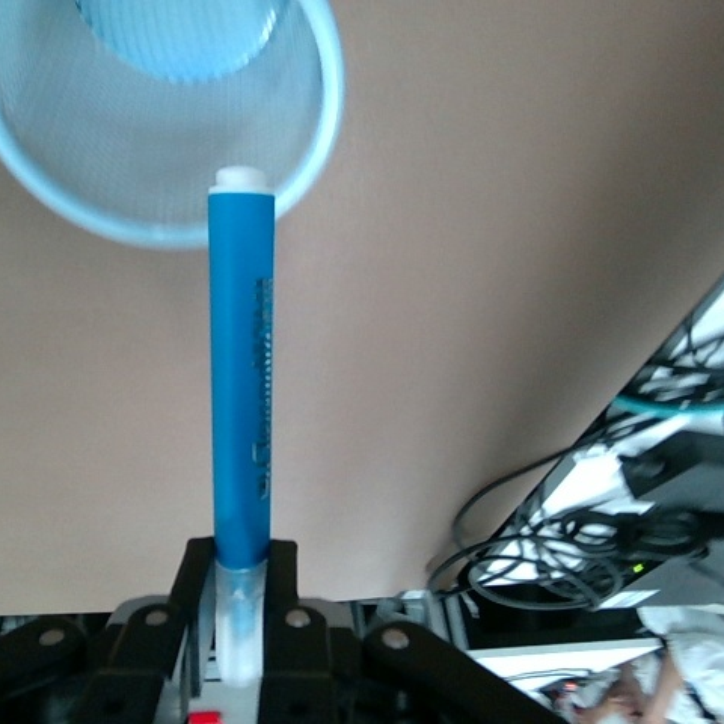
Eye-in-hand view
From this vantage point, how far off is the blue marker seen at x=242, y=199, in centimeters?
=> 12.1 centimeters
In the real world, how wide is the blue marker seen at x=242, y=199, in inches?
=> 0.5 inches
